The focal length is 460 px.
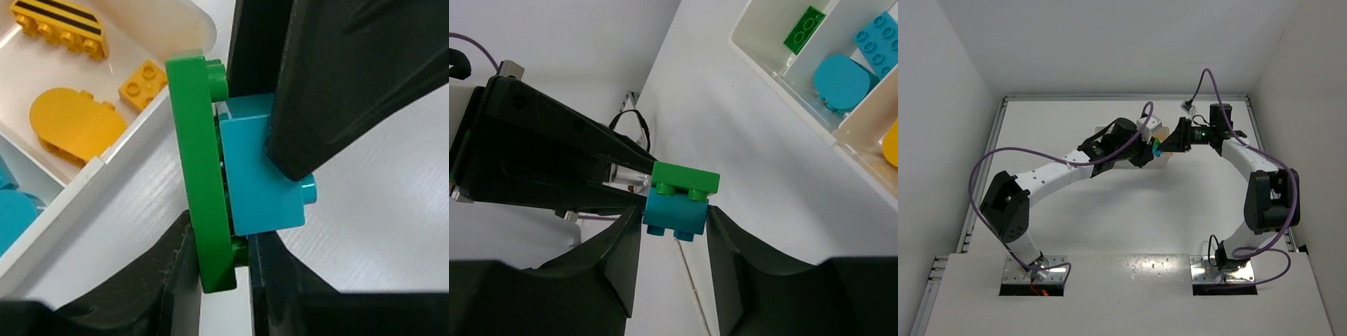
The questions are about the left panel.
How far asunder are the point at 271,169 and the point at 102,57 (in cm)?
25.6

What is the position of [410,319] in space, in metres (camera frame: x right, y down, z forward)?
(0.013, 0.011, 0.032)

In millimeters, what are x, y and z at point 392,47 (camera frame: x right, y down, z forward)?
(37, -27, 100)

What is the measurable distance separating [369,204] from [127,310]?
30.3 centimetres

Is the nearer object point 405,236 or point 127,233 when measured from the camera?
point 127,233

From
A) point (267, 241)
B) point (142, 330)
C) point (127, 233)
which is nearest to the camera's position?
point (142, 330)

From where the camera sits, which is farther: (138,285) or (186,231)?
(186,231)

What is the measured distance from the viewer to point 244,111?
119 millimetres

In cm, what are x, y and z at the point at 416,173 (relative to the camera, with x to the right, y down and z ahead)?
(15.2, 0.5, 35.7)

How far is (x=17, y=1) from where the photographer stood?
0.311 m

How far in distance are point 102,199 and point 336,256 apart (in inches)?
6.89

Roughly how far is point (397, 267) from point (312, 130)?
10.93 inches

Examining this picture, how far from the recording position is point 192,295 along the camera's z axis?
119 millimetres

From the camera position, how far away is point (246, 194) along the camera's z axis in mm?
119

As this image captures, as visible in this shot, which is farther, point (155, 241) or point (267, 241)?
point (155, 241)

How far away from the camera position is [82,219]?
325 mm

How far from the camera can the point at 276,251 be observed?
0.347 ft

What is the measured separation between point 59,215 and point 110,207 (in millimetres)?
90

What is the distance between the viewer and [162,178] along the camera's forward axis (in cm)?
33.5

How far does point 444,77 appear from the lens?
0.102 metres

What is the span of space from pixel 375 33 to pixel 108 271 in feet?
0.886

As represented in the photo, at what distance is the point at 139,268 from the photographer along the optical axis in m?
0.098

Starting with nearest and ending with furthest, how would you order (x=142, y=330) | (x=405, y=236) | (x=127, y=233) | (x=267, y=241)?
(x=142, y=330), (x=267, y=241), (x=127, y=233), (x=405, y=236)
